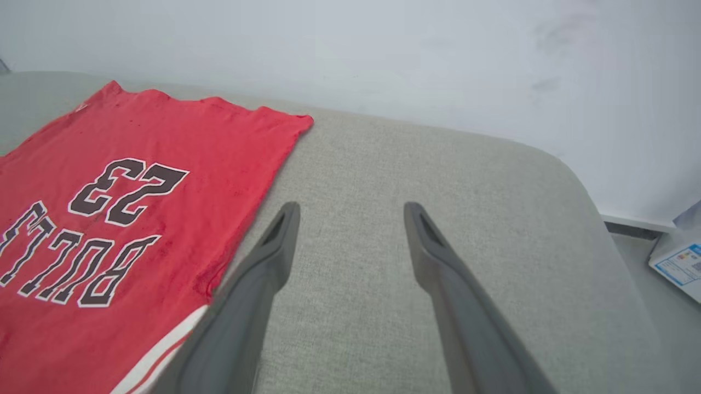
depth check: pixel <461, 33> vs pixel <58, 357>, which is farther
pixel <461, 33>

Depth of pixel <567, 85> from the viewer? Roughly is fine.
around 49 cm

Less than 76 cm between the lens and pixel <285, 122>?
yes

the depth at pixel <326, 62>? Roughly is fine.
around 56 cm

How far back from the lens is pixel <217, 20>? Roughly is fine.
around 54 cm

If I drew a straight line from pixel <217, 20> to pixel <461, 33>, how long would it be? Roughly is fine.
around 48 cm

